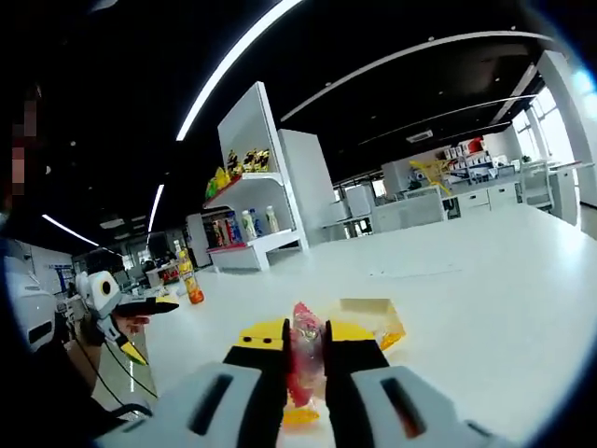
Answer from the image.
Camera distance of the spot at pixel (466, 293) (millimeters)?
261 mm
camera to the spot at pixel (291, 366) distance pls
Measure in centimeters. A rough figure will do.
8 cm
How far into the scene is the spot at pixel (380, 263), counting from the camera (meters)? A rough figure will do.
0.61 m
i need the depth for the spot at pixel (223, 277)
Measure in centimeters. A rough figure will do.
108 cm
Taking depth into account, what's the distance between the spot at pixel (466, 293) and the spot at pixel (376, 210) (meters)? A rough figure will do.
0.93 m
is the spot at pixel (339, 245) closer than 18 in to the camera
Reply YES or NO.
NO
